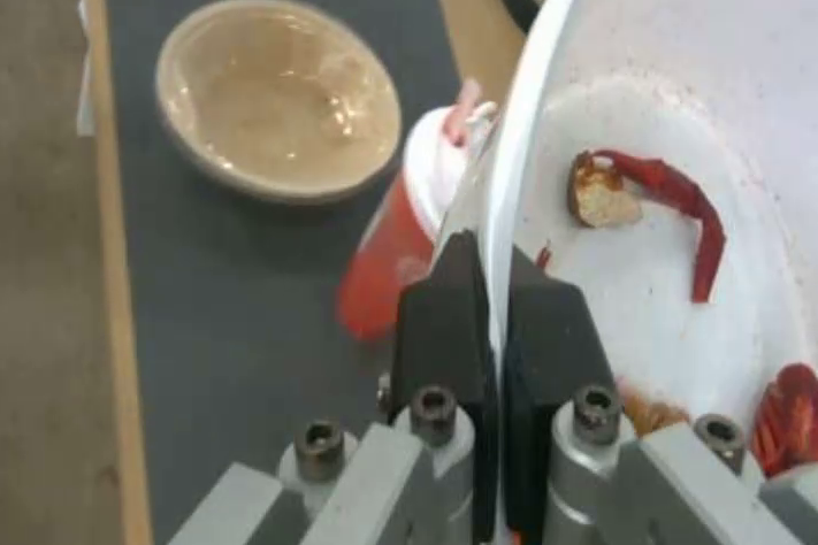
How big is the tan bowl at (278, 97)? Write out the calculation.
True span ≈ 17.4 cm
Edge pixels: (234, 187), (322, 11)
Span in pixels = √((322 − 234)² + (187 − 11)²) = 197 px
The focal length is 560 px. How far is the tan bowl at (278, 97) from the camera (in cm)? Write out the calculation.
Depth = focal length × true span ÷ span in pixels = 560 × 17.4 ÷ 197 = 49.5 cm
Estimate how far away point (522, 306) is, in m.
0.11
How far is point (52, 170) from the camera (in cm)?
117.4
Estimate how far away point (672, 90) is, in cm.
21.0
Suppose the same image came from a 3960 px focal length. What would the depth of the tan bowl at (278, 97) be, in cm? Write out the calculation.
Depth = focal length × true span ÷ span in pixels = 3960 × 17.4 ÷ 197 = 349.8 cm
